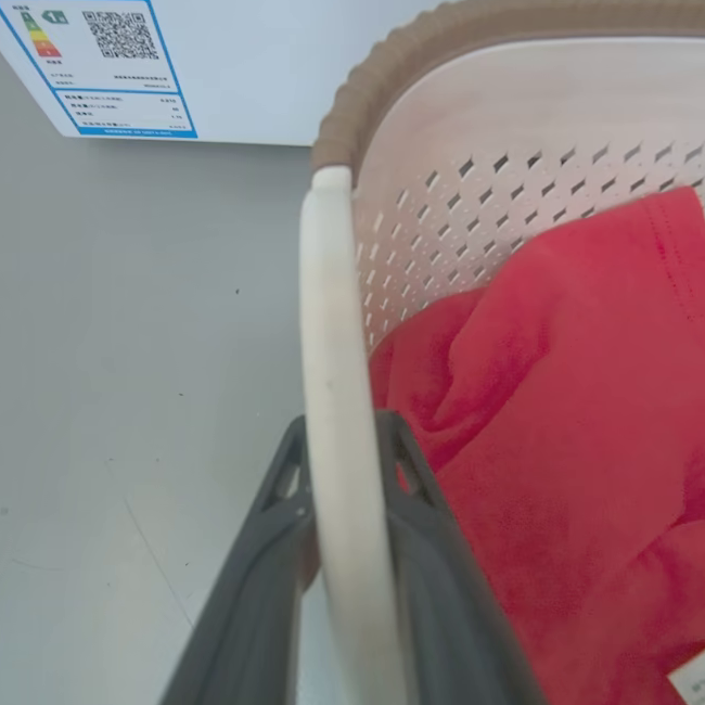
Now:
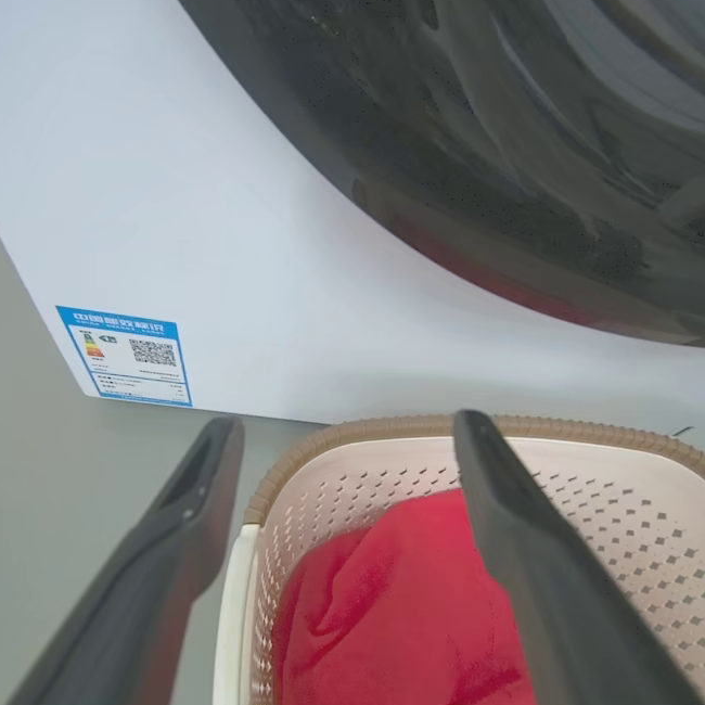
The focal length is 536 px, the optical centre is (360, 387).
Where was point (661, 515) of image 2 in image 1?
out of view
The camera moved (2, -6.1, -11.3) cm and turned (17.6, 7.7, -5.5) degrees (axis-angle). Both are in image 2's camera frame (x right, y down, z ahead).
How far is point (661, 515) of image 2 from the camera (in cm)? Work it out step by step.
Match in image 1: out of view, so can't triangulate
Depth ≈ 34.0 cm
